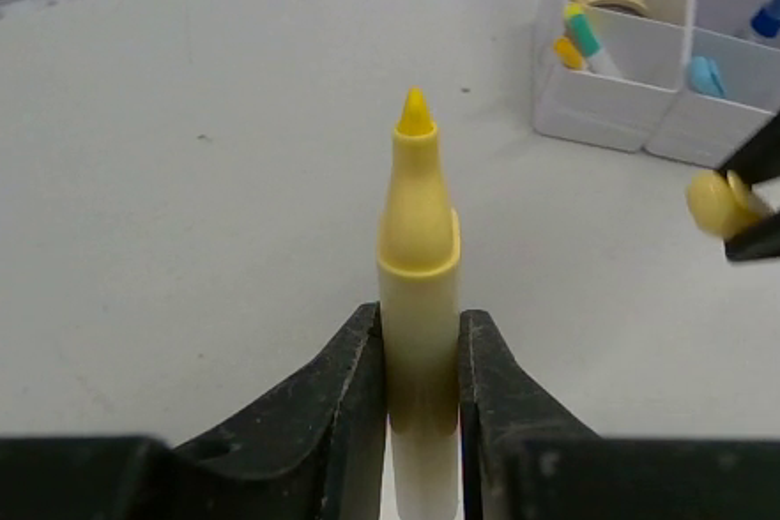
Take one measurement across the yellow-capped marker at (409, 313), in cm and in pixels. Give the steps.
True size: about 1.4 cm
Opposite edges: (381, 313), (458, 313)
Apparent size = 458 - 381 = 77 px
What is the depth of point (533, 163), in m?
0.534
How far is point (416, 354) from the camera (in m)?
0.123
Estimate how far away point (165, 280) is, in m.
0.420
